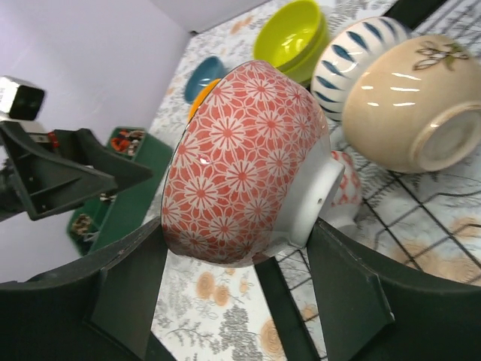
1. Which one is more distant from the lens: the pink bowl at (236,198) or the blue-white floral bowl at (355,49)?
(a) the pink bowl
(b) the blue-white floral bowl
b
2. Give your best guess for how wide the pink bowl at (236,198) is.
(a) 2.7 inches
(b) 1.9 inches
a
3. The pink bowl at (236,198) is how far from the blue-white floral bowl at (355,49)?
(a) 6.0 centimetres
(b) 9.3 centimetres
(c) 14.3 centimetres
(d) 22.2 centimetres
d
